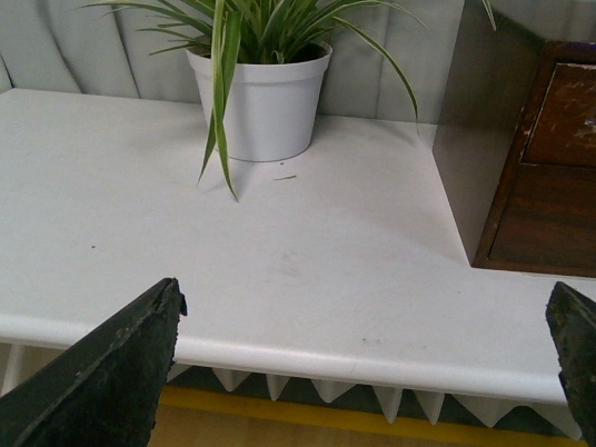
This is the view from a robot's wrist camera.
| less depth (point (85, 385) vs point (298, 221)) | point (85, 385) |
| point (259, 427)-point (504, 278) closer to camera | point (504, 278) |
| point (348, 424) camera depth | 1.040 meters |
| point (35, 324) camera range | 0.351 meters |
| point (35, 324) distance from point (259, 427) | 0.795 meters |
